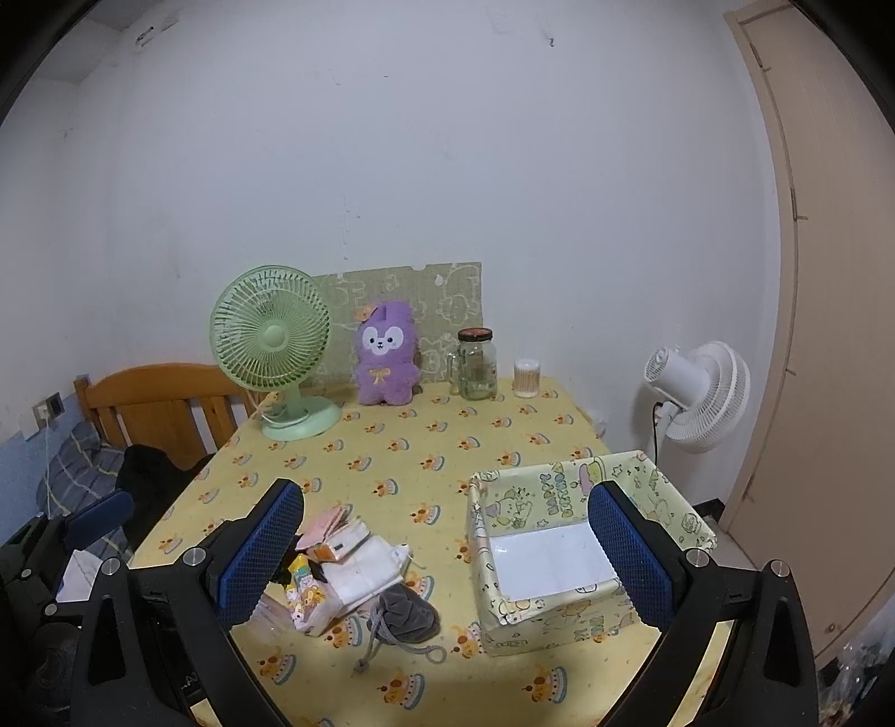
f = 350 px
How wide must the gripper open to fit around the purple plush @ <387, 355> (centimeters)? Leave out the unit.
12.7
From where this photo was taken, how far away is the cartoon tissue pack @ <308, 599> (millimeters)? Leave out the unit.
247
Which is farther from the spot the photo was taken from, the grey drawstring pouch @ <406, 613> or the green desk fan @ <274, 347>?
green desk fan
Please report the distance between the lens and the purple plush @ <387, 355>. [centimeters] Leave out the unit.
70.4
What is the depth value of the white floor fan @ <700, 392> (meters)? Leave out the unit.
0.651
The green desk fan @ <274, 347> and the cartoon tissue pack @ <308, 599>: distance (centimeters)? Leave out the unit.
38.9
